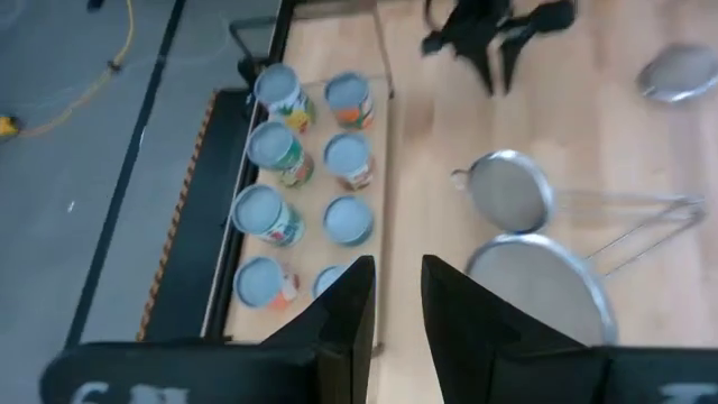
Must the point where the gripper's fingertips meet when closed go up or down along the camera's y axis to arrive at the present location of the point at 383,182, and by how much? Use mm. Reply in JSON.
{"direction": "up", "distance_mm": 52}

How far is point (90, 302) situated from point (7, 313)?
1.443 feet

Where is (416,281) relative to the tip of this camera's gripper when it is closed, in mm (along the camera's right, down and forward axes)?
(65, 85, 395)

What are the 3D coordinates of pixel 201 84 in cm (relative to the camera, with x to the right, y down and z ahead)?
(-82.7, -62.2, 185.4)

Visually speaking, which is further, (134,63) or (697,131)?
(134,63)

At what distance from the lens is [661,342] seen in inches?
16.54

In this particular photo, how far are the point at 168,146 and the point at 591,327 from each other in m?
1.862

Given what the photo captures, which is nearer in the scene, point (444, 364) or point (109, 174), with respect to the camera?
point (444, 364)

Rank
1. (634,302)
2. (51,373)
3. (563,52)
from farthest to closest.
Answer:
(563,52)
(634,302)
(51,373)

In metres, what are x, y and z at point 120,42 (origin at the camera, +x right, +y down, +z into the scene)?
(-1.423, -0.964, 2.113)

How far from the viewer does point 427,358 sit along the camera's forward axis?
0.470 m

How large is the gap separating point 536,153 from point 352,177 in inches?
10.65

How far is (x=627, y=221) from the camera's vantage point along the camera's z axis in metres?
0.468

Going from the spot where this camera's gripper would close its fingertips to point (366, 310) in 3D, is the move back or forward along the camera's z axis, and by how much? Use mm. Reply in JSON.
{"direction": "back", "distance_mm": 36}

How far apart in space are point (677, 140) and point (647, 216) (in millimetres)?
118

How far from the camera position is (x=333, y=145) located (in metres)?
0.486

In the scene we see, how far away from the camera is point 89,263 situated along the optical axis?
1.639 metres

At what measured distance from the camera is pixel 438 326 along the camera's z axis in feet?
0.284

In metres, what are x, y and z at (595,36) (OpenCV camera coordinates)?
(0.361, -0.263, 0.558)

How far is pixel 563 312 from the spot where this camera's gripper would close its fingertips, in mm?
407

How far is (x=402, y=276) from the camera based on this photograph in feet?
1.675

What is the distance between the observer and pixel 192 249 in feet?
3.819

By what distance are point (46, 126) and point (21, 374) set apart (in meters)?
1.293

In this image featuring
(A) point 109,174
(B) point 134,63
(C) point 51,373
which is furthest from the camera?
(B) point 134,63

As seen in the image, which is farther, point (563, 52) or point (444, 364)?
point (563, 52)

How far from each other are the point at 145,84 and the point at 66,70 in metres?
0.627

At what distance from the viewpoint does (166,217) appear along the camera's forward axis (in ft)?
5.325
